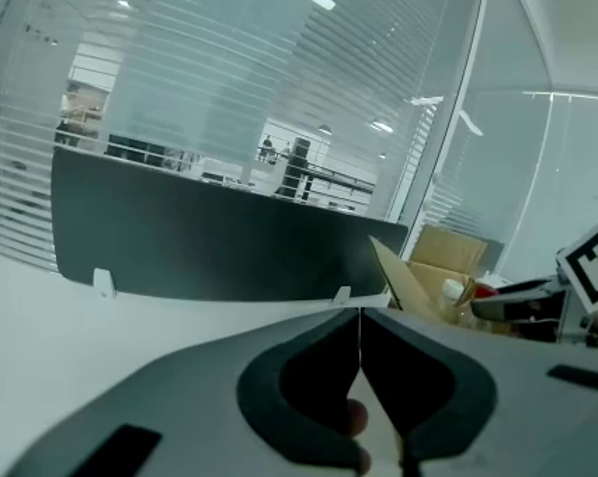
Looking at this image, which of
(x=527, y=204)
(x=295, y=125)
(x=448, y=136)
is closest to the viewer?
(x=295, y=125)

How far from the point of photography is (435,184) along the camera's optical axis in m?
0.55

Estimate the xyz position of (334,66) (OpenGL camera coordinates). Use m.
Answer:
(0.060, 0.382, -0.374)

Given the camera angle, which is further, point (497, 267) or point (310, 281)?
point (497, 267)

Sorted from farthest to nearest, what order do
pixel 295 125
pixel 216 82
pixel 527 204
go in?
pixel 527 204 > pixel 295 125 > pixel 216 82

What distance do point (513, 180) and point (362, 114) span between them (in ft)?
3.72

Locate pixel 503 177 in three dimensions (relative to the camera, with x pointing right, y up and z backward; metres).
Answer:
(1.053, 0.287, -0.741)

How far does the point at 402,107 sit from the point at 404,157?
15.0cm

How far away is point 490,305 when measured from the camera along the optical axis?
0.567 ft

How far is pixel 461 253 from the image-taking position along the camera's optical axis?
37.9 centimetres

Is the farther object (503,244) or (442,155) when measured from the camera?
(503,244)

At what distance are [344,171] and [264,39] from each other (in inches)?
13.88

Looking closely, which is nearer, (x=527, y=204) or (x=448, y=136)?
(x=448, y=136)

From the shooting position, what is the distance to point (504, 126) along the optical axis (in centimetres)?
59.6

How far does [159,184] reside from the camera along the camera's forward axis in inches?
12.94

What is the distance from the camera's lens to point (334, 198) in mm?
530

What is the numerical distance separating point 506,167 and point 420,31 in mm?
880

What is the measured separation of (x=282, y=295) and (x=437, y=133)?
64.8 centimetres

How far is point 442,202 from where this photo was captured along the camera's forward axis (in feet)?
2.10

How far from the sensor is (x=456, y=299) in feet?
0.90

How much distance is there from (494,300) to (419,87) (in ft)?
1.89

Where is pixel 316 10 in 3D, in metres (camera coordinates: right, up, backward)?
(0.002, 0.481, -0.300)

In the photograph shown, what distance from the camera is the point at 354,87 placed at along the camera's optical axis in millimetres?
406
